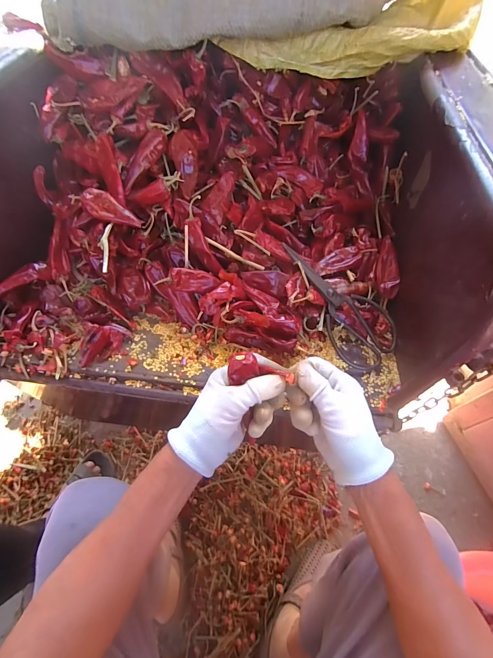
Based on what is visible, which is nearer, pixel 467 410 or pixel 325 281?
pixel 325 281

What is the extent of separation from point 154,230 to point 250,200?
15.4 centimetres

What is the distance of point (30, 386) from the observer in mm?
781

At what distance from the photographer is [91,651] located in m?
0.256

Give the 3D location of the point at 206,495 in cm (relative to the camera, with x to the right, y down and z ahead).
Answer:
(-8.9, 37.3, 69.3)

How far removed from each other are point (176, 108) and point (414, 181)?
34.6 cm

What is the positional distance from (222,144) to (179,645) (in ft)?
2.943

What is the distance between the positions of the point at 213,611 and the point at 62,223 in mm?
712

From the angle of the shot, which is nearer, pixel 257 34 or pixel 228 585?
pixel 257 34

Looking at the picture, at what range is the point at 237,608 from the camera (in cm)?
57.0

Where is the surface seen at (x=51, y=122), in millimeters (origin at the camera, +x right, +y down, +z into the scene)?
(-269, -285, 427)

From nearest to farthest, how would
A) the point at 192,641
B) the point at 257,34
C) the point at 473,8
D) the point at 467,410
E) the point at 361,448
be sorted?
the point at 361,448 < the point at 257,34 < the point at 473,8 < the point at 192,641 < the point at 467,410

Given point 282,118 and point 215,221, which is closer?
point 215,221

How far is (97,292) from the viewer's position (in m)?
0.439

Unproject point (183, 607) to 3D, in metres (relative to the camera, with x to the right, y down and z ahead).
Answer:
(-0.121, 0.530, 0.588)

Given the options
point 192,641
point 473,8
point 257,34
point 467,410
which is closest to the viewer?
point 257,34

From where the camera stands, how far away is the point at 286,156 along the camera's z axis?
0.486m

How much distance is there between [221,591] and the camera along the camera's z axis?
58.0cm

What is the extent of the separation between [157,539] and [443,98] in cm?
56.1

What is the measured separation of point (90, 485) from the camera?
13.39 inches

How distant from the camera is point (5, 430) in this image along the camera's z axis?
2.448ft

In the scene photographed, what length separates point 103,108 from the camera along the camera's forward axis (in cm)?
41.2

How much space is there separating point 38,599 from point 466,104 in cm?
64.1
